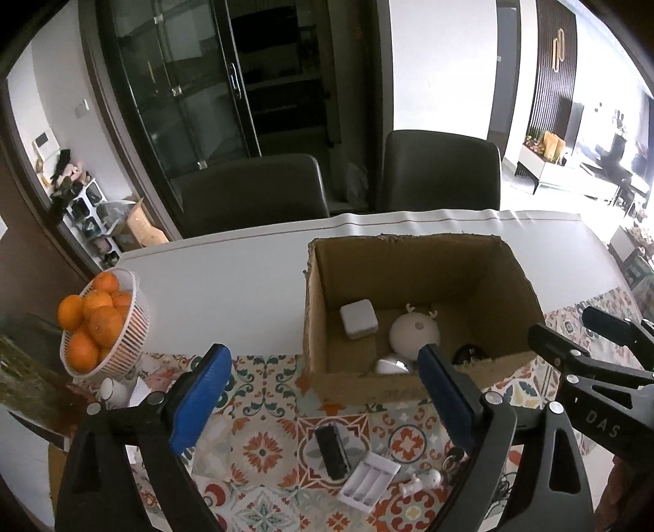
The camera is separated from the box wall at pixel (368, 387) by 0.21m.
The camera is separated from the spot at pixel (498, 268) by 0.26m.
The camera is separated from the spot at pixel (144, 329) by 0.38m.
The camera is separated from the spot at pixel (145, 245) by 1.37m.
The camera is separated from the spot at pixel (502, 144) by 2.16m.
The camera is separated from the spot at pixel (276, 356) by 0.35m.
